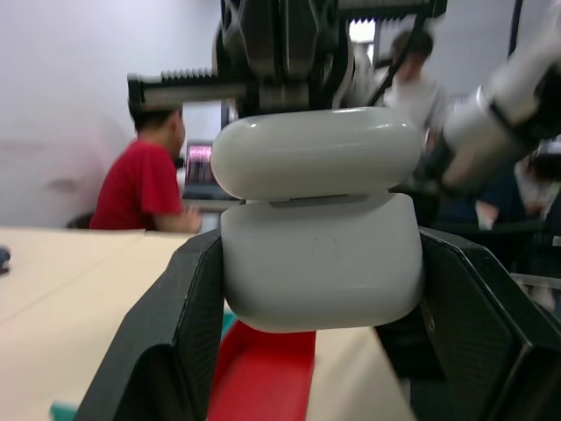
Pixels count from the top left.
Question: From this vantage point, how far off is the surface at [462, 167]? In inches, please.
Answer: Approx. 12.6 inches.

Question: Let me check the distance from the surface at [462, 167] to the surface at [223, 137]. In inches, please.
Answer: Approx. 11.9 inches.

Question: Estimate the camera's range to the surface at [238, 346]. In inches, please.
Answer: Approx. 12.6 inches.

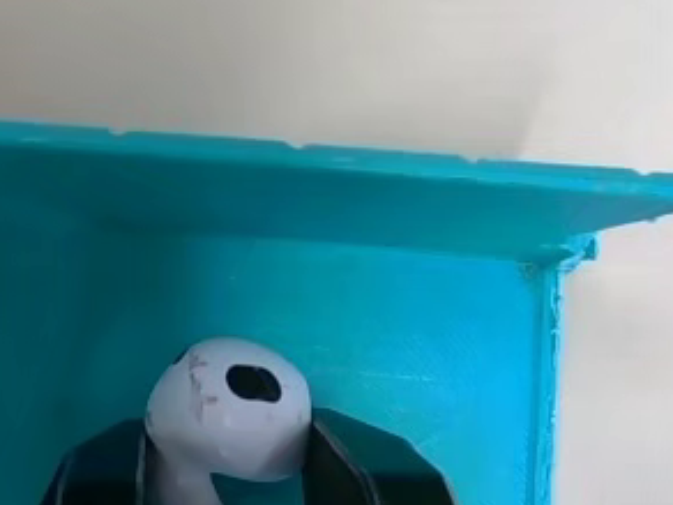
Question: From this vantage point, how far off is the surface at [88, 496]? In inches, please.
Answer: Approx. 2.7 inches.

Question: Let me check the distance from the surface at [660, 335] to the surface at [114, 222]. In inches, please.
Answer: Approx. 2.7 inches.

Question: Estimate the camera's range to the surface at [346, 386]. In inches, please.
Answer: Approx. 4.4 inches.

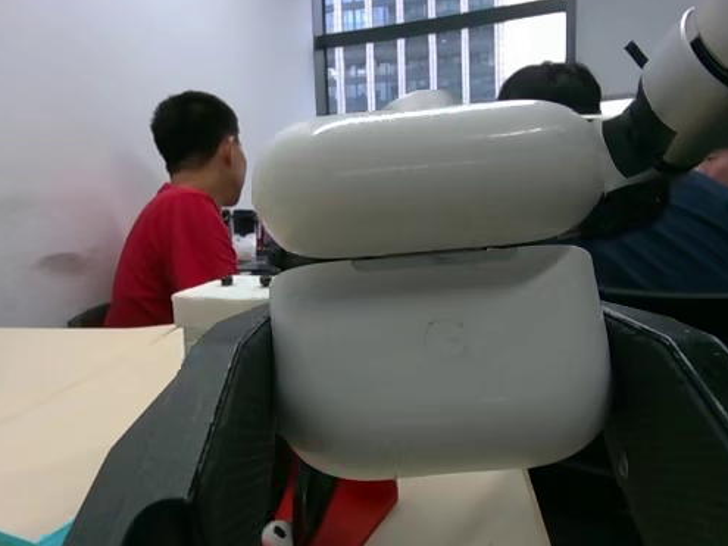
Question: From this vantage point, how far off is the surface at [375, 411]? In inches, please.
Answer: Approx. 3.2 inches.

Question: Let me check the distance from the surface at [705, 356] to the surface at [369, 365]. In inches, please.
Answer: Approx. 1.7 inches.

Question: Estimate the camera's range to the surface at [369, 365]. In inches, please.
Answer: Approx. 3.3 inches.

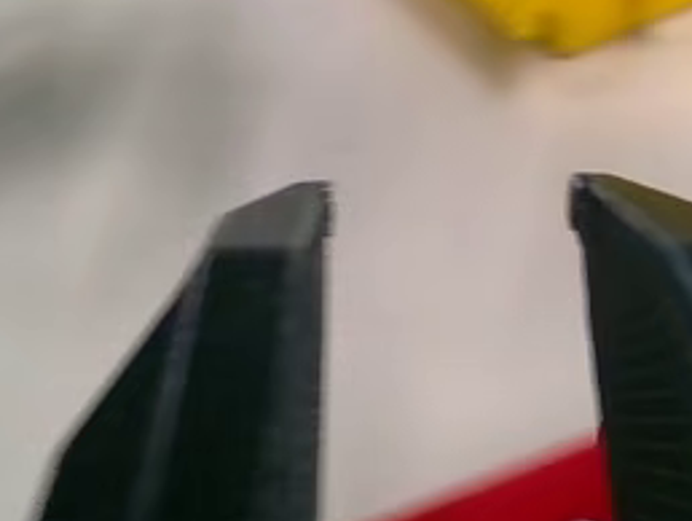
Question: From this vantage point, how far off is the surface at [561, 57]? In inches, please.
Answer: Approx. 14.9 inches.

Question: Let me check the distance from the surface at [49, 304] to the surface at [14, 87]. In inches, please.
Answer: Approx. 5.3 inches.

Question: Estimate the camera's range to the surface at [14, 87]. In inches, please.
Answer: Approx. 16.5 inches.

